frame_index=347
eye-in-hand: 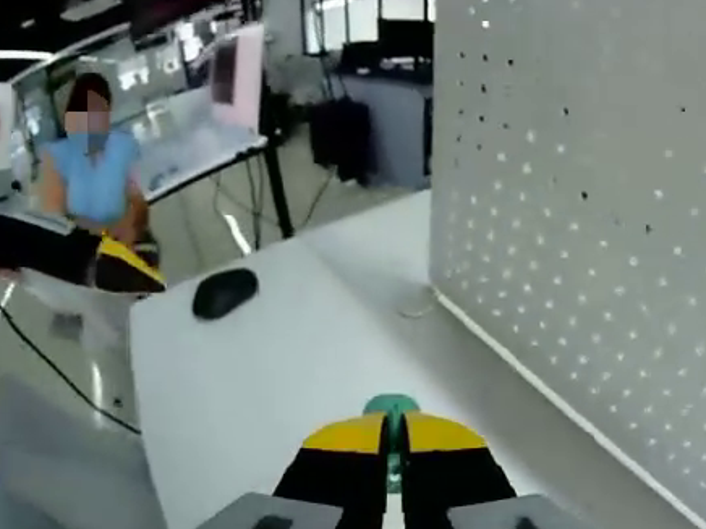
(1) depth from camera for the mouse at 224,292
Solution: 17 inches
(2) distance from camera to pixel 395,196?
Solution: 95 inches
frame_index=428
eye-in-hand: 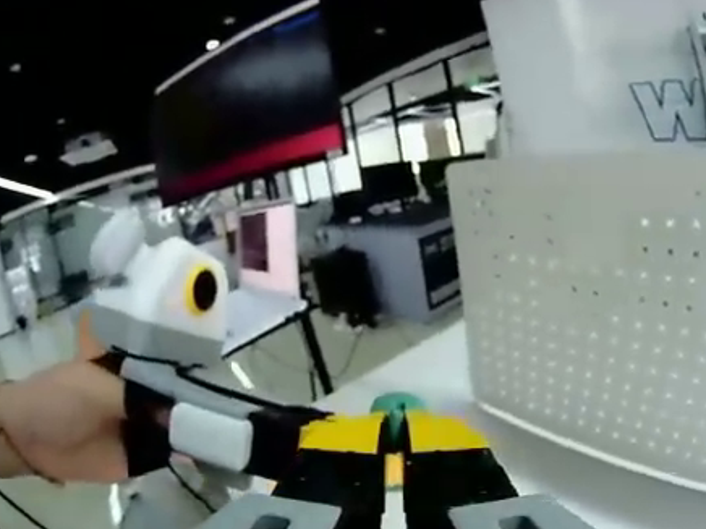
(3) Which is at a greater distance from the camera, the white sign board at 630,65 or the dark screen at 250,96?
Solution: The white sign board
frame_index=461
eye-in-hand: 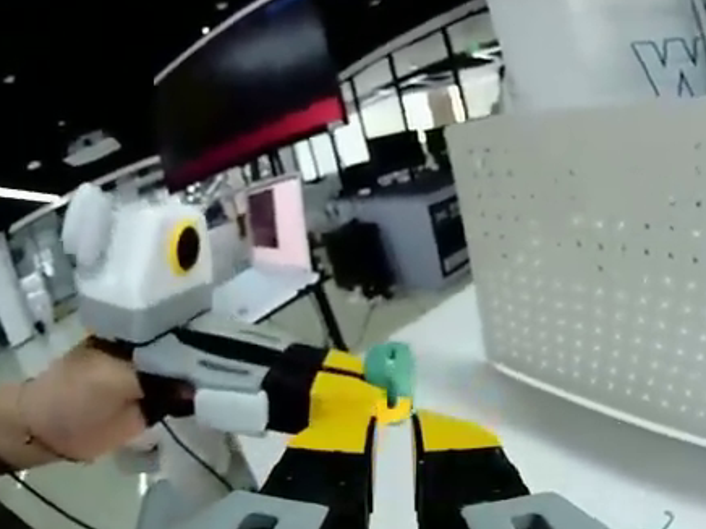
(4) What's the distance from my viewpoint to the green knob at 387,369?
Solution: 6 inches
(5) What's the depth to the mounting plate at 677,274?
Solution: 8 inches
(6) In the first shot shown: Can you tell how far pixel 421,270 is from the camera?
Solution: 18 inches
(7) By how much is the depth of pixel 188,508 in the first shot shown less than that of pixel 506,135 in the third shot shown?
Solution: 4 inches
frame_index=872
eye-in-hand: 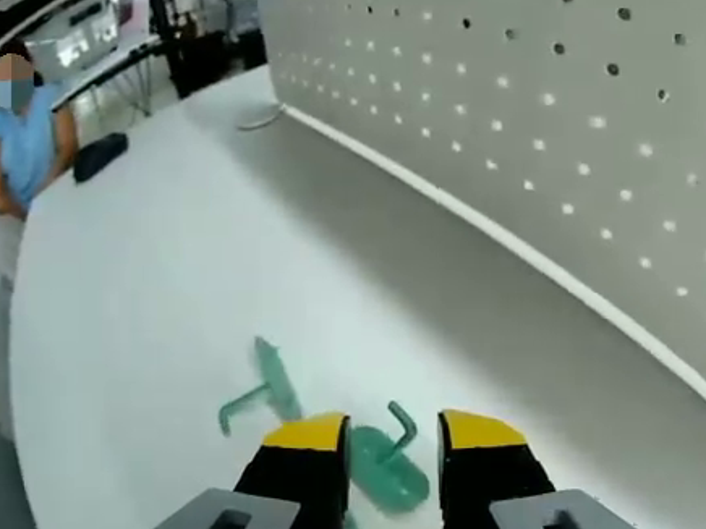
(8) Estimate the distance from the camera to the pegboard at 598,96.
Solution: 4 inches
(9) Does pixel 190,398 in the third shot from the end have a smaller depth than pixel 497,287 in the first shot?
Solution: Yes
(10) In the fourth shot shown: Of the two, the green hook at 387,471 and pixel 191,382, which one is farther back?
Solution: Pixel 191,382
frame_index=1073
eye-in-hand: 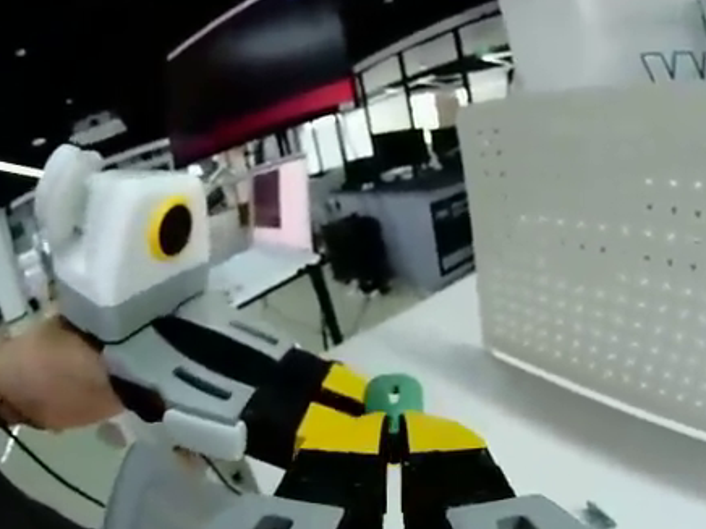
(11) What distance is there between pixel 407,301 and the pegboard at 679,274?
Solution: 96 inches
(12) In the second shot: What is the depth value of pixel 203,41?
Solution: 91 inches
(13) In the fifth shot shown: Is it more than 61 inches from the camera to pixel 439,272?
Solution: Yes
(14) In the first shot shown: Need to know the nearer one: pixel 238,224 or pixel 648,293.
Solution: Pixel 648,293
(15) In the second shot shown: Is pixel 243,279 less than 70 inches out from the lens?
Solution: Yes
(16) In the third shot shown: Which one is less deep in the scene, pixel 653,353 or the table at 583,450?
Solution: Pixel 653,353
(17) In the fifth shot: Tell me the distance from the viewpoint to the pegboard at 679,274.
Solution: 8 inches
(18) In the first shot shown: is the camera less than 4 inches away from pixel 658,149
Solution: No
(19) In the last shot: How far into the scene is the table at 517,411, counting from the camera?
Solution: 15 inches
